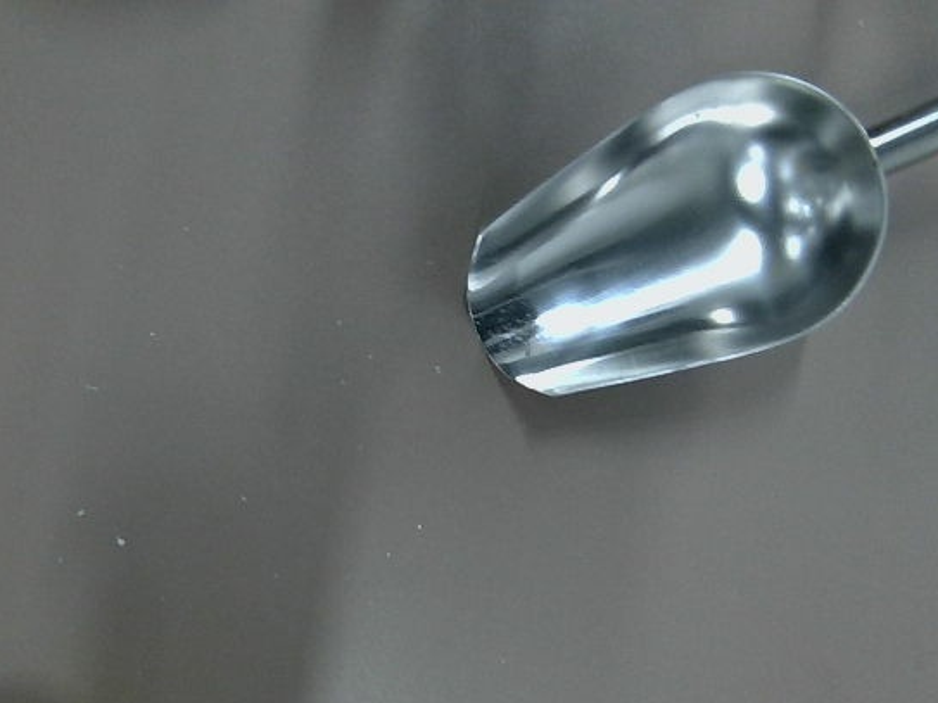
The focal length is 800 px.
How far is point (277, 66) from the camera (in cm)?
33.2
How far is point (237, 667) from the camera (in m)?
0.320
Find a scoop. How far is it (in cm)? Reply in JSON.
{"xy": [700, 240], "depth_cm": 28.9}
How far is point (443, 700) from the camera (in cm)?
32.1
